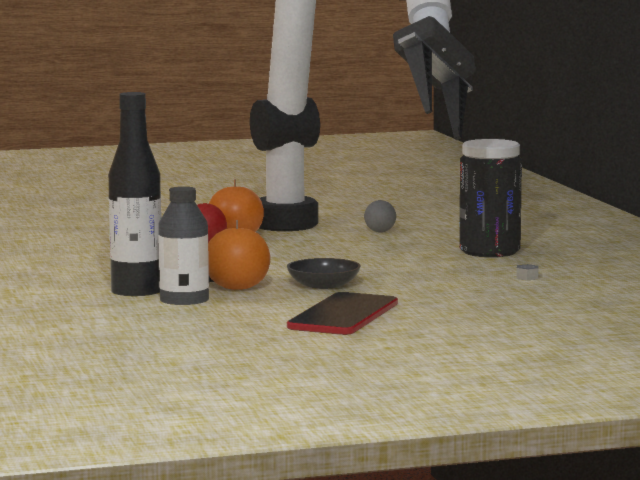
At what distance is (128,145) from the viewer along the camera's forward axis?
2.334 meters

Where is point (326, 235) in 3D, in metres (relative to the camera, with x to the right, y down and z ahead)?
(0.009, -0.006, 2.697)

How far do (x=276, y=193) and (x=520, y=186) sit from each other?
35.5 cm

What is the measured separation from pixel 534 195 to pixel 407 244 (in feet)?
1.317

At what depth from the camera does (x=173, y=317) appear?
225.4 centimetres

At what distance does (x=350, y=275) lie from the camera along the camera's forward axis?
237.7 cm

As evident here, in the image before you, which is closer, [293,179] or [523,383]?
[523,383]

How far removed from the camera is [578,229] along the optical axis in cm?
273.0

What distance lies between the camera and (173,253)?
230.2 centimetres

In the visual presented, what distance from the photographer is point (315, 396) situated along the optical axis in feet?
6.372

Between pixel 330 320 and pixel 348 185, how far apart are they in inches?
34.68

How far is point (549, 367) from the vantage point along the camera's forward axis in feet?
6.698

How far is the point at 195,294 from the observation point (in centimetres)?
231.4

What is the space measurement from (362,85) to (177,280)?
3.019 m

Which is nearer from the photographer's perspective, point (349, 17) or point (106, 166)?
point (106, 166)

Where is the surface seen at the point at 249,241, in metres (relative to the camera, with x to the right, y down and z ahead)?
(-0.081, 0.002, 2.358)

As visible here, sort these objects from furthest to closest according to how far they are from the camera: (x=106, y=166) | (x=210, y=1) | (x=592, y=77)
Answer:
(x=210, y=1), (x=106, y=166), (x=592, y=77)
